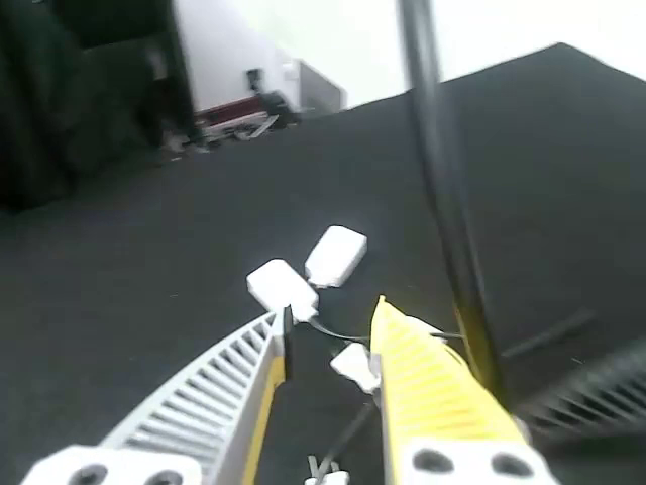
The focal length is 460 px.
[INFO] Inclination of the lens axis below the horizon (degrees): 48
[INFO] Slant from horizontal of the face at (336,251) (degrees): 7
